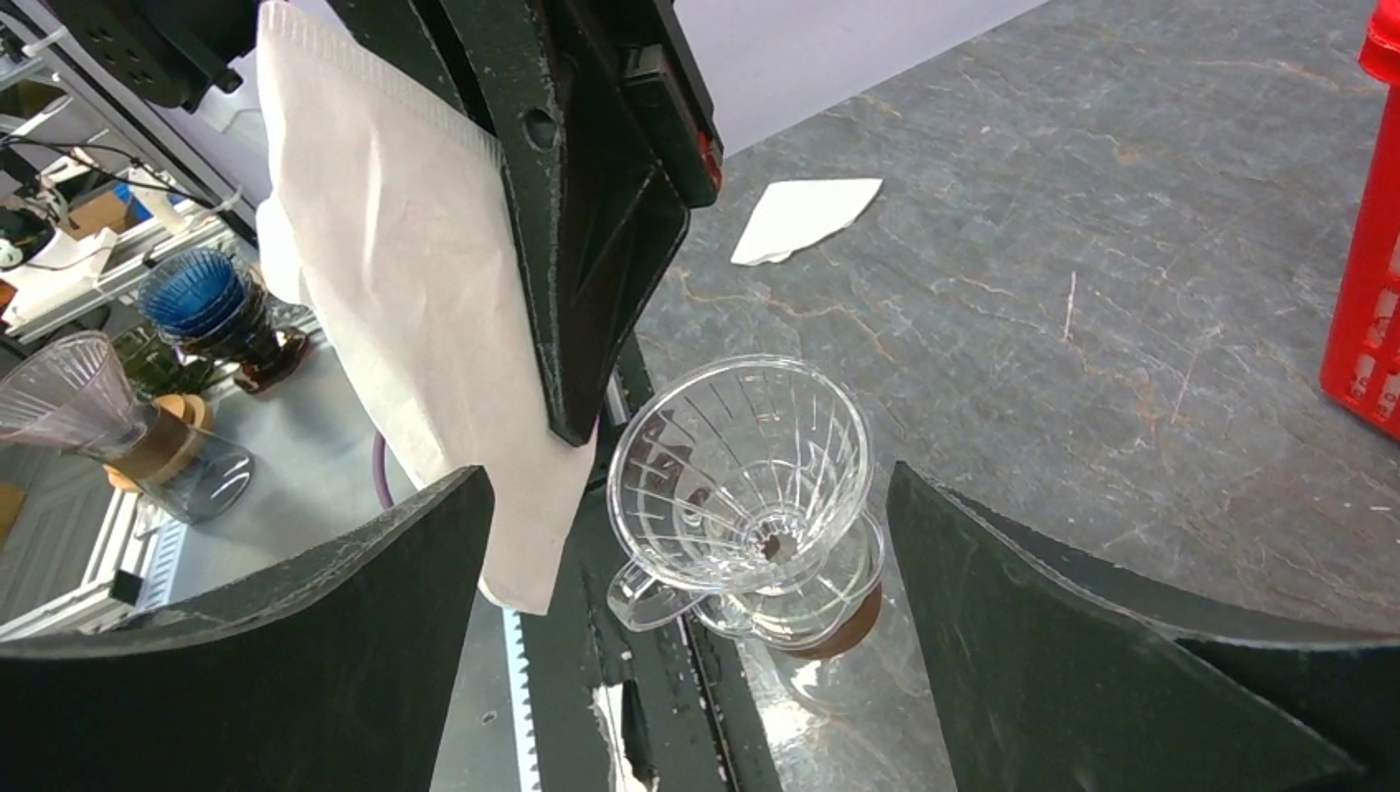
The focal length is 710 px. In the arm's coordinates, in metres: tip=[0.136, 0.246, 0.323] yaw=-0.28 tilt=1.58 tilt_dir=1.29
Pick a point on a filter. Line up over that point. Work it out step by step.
Filter: pixel (413, 315)
Going straight down, the gripper lands at: (880, 782)
Gap right in the image ~ -0.045 m
Gap up in the image ~ 0.025 m
Image right, in the arm's axes = (cos(yaw), sin(yaw)) = (cos(-0.28), sin(-0.28)) = (0.961, -0.276)
Image up, in the arm's axes = (-sin(yaw), cos(yaw)) = (0.276, 0.961)
Move = gap right * image right + gap up * image up = -0.045 * (0.961, -0.276) + 0.025 * (0.276, 0.961) = (-0.036, 0.036) m
Goal = tip + move = (0.136, 0.246) + (-0.036, 0.036) = (0.100, 0.282) m
Distance to move = sqrt((-0.036)**2 + 0.036**2) = 0.051 m
Lined up to begin with (within 0.02 m)? 0.051 >= 0.02, so no
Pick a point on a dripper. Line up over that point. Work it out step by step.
Dripper: pixel (690, 497)
Going straight down, the gripper lands at: (880, 782)
Gap right in the image ~ -0.047 m
Gap up in the image ~ 0.086 m
Image right, in the arm's axes = (cos(yaw), sin(yaw)) = (cos(-0.28), sin(-0.28)) = (0.961, -0.276)
Image up, in the arm's axes = (-sin(yaw), cos(yaw)) = (0.276, 0.961)
Move = gap right * image right + gap up * image up = -0.047 * (0.961, -0.276) + 0.086 * (0.276, 0.961) = (-0.021, 0.096) m
Goal = tip + move = (0.136, 0.246) + (-0.021, 0.096) = (0.115, 0.342) m
Distance to move = sqrt((-0.021)**2 + 0.096**2) = 0.098 m
Lined up to begin with (within 0.02 m)? 0.098 >= 0.02, so no
